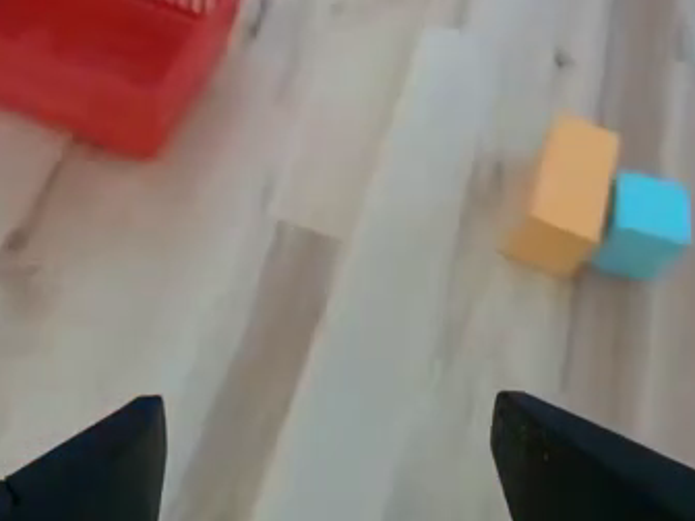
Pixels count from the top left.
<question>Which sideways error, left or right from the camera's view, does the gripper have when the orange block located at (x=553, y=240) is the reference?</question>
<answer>Left</answer>
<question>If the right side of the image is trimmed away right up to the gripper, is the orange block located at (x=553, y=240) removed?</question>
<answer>Yes</answer>
